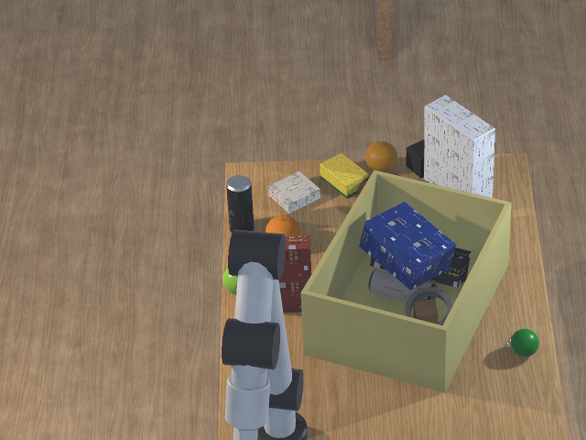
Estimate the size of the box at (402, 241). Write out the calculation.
True size ≈ 17.9 cm
Opposite edges: (373, 217), (441, 273)
Size in the image = √((441 − 373)² + (273 − 217)²) = 88 px
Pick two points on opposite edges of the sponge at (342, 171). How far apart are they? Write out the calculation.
True size ≈ 7.0 cm
Opposite edges: (332, 186), (351, 161)
Size in the image = √((351 − 332)² + (186 − 161)²) = 31 px
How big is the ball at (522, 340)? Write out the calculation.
True size ≈ 5.4 cm
Opposite edges: (515, 332), (534, 352)
Size in the image = √((534 − 515)² + (352 − 332)²) = 28 px
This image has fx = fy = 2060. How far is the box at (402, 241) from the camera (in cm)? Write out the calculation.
Distance from the camera = focal length × true size / size in the image = 2060 × 17.9 / 88 = 419.0 cm
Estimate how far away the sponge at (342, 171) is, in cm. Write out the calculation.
Distance from the camera = focal length × true size / size in the image = 2060 × 7.0 / 31 = 465.2 cm
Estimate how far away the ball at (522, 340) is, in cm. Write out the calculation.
Distance from the camera = focal length × true size / size in the image = 2060 × 5.4 / 28 = 397.3 cm
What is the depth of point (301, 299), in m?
4.027
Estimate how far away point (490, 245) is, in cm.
410.8
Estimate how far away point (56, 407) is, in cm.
503.6
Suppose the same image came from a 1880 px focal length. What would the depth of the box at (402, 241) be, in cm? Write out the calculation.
Distance from the camera = focal length × true size / size in the image = 1880 × 17.9 / 88 = 382.4 cm
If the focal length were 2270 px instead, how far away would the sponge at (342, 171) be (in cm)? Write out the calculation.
Distance from the camera = focal length × true size / size in the image = 2270 × 7.0 / 31 = 512.6 cm
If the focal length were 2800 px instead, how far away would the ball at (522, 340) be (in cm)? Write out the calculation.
Distance from the camera = focal length × true size / size in the image = 2800 × 5.4 / 28 = 540.0 cm
